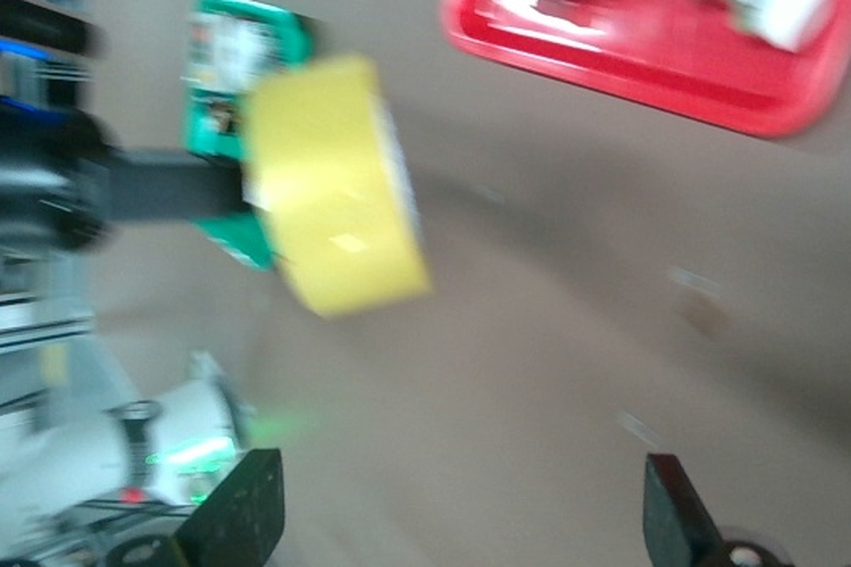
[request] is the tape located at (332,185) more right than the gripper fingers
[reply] no
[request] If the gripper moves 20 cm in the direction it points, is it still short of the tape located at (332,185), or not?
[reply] no
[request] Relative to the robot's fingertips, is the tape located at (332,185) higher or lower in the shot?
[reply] higher
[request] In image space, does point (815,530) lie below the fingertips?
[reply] yes
